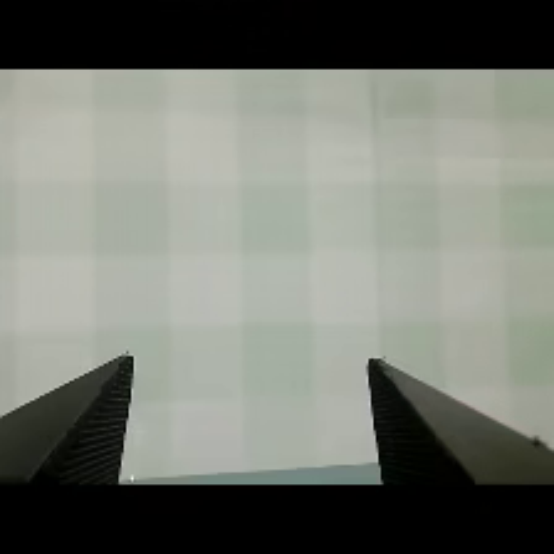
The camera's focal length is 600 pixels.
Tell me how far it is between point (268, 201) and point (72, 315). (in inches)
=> about 4.7 in
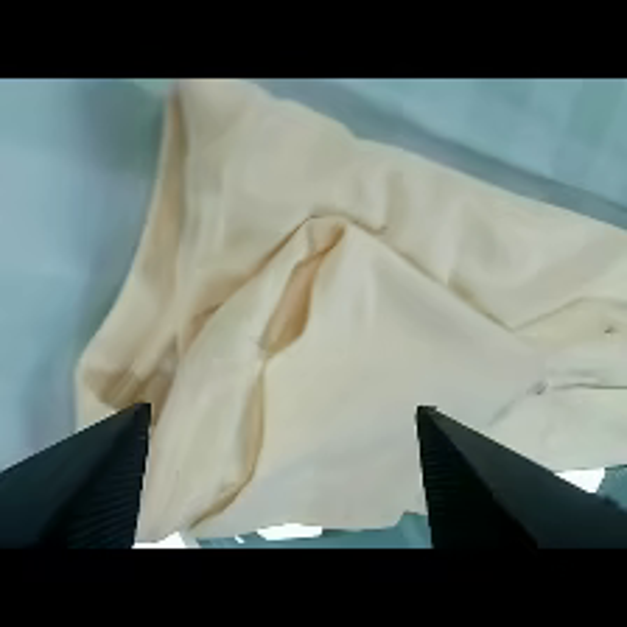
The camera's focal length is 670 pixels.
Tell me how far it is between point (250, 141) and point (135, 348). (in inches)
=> about 3.4 in
